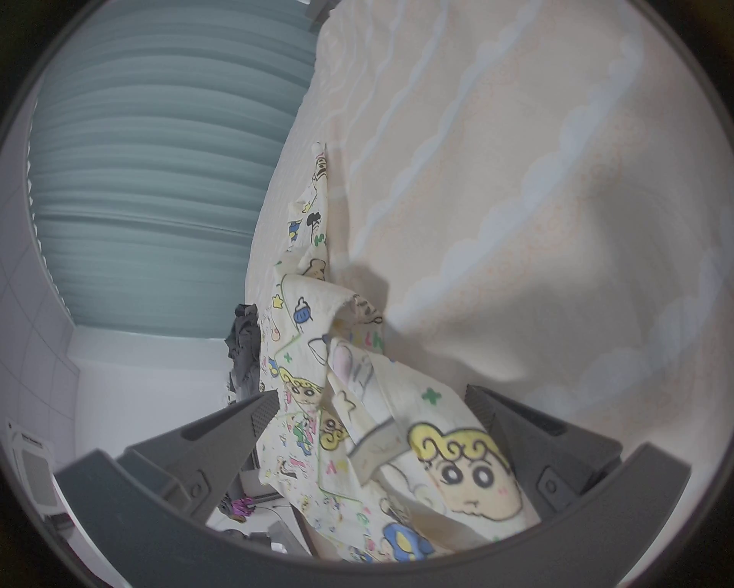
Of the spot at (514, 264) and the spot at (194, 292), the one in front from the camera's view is the spot at (514, 264).
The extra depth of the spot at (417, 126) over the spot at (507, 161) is 5 cm.
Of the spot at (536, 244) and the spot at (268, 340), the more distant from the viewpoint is the spot at (268, 340).
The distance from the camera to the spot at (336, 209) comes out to 19 cm.
